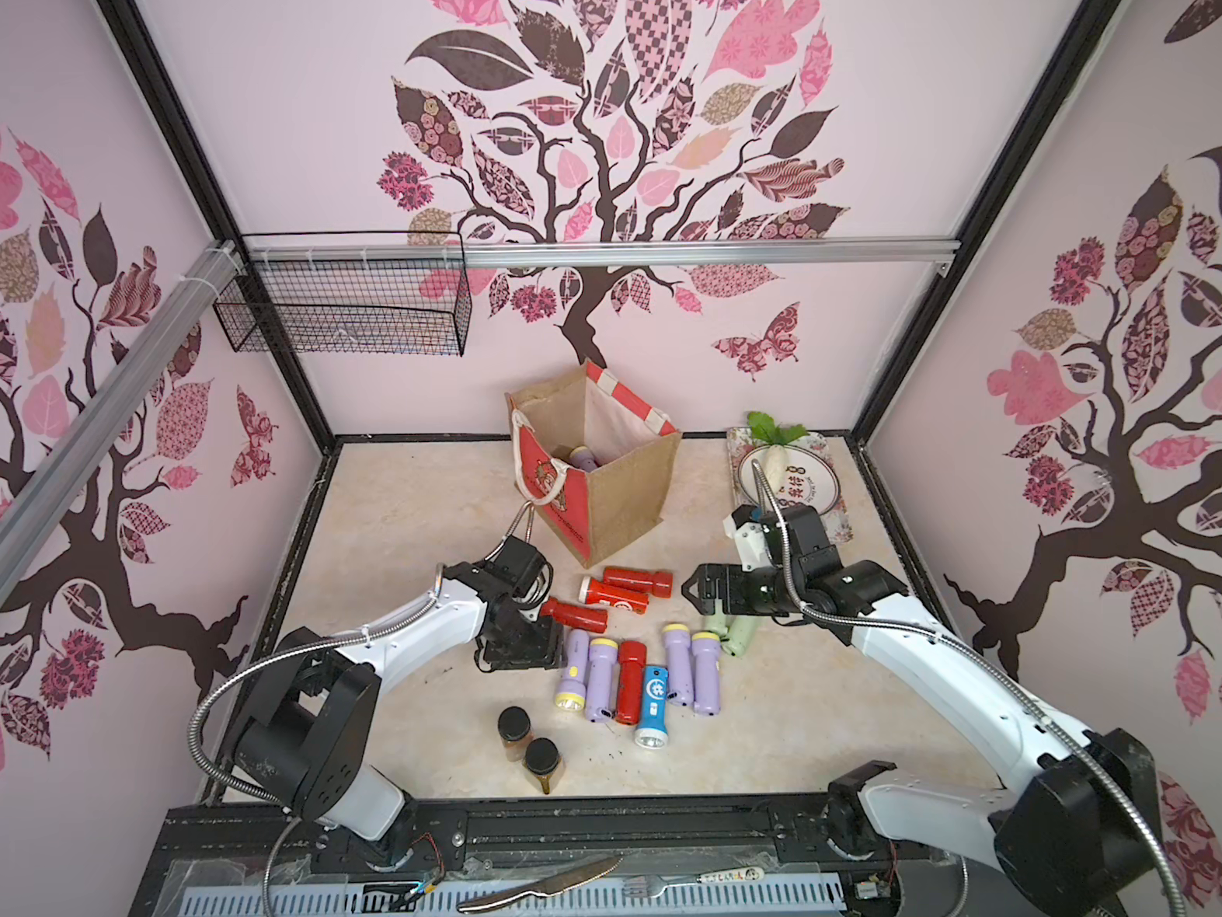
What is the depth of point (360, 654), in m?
0.486
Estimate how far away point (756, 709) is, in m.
0.865
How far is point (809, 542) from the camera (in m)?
0.633
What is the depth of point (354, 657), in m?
0.473
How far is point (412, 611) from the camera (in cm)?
55.5
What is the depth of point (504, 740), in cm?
75.4
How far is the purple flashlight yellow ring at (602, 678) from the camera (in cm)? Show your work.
Actual size ≈ 12.2 cm
Opposite edges: (602, 638), (602, 719)
Size in the image = 719 - 638 = 81 px
Focal length ≈ 560 px
Distance = focal length · actual size / size in the image = 560 · 12.2 / 81 = 84.3 cm
